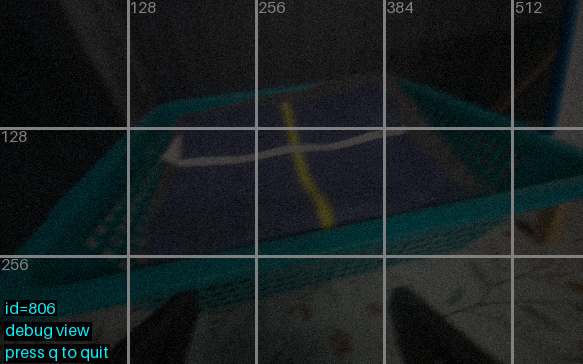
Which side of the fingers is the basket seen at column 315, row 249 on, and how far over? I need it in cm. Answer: 1.2 to the right
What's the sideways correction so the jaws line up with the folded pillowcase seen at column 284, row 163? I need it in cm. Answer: 0.6 to the left
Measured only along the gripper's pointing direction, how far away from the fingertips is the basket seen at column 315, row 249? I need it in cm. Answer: 1.5
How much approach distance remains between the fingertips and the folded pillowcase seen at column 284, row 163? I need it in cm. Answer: 10.0
